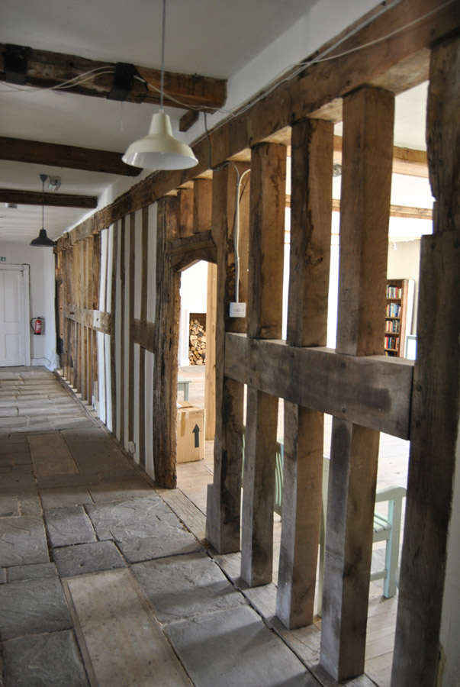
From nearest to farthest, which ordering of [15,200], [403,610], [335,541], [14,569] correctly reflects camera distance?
[403,610] < [335,541] < [14,569] < [15,200]

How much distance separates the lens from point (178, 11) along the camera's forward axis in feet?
8.18

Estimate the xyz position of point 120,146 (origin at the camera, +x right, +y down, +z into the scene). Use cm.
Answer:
(-105, -190, 493)

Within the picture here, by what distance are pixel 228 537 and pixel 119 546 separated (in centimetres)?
76

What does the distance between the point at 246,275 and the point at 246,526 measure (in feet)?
5.16

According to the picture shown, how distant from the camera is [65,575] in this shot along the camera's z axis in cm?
312

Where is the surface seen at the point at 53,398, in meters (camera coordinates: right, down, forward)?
(-3.03, 0.93, 8.73)

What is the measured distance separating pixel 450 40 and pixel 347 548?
1.97m

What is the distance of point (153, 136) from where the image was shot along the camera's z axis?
2.33 m

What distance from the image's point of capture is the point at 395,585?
3.12 metres

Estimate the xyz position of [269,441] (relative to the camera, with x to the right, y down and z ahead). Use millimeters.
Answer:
(231, 571, 2975)

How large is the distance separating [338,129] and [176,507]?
3175 millimetres

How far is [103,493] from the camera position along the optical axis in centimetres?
446

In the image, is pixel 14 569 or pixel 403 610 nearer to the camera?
pixel 403 610

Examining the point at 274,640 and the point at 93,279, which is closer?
the point at 274,640

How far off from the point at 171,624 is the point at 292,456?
1.10 meters

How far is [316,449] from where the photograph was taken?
2.59 metres

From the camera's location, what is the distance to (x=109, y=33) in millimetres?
2717

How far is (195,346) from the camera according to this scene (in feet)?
40.1

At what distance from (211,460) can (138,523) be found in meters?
1.74

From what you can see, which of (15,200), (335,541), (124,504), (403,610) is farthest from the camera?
(15,200)

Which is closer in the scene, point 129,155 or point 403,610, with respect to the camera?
point 403,610

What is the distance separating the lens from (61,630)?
2.59 m
